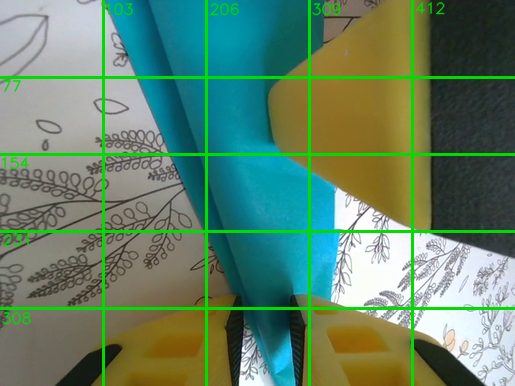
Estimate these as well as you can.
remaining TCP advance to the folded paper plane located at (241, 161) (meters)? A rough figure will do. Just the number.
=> 0.01
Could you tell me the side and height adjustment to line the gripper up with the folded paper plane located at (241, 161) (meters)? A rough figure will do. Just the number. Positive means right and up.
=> (-0.01, 0.04)
